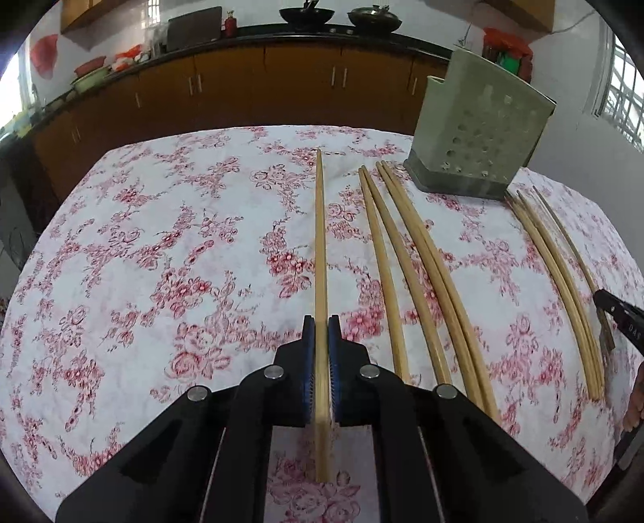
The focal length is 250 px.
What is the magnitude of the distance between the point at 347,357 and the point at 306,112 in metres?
1.375

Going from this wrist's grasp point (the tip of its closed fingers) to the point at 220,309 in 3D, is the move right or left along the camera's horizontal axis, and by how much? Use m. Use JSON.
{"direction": "left", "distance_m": 0.058}

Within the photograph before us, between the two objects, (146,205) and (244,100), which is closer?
(146,205)

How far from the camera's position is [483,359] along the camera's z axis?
0.384ft

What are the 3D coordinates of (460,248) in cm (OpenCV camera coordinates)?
(11.3, -1.1, 17.8)

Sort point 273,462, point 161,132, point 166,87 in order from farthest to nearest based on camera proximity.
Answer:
point 161,132 > point 166,87 > point 273,462

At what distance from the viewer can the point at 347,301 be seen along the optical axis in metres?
0.143

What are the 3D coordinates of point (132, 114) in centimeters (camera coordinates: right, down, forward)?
(-115.3, -89.7, 97.7)

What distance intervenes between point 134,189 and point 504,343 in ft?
1.168

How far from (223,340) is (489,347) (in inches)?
6.35

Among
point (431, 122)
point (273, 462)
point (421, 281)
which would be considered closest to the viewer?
point (273, 462)

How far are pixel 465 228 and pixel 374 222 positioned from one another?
0.089 metres

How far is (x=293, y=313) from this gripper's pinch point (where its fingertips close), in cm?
1.7

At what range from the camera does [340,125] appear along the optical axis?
1240 mm

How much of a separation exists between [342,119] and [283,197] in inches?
49.70

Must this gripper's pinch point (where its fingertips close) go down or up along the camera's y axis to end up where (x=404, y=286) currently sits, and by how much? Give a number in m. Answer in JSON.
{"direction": "up", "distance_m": 0.019}

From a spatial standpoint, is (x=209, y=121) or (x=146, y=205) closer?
(x=146, y=205)

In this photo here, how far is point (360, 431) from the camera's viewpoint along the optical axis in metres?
0.098

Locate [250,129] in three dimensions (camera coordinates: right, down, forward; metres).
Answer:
(-0.093, -0.173, 0.284)

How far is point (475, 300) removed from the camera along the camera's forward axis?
0.148 m

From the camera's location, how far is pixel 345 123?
1.230 m

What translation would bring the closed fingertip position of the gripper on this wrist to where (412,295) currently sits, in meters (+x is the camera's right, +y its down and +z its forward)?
(0.057, -0.013, 0.017)

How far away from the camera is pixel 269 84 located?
102.2 cm

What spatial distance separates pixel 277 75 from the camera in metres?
0.989

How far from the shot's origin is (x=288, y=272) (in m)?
0.152

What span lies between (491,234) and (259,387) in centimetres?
23.0
